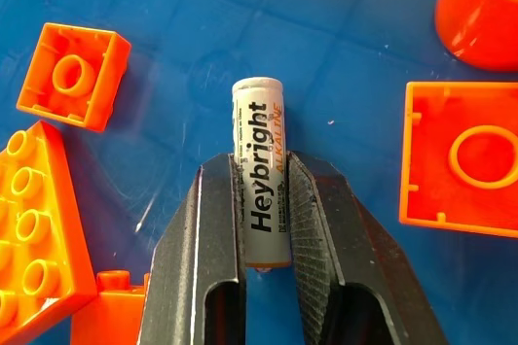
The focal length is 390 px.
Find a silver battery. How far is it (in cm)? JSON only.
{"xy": [258, 183], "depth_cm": 9.5}
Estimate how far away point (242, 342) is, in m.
0.061
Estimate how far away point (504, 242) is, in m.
0.088
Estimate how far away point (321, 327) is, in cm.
6.3
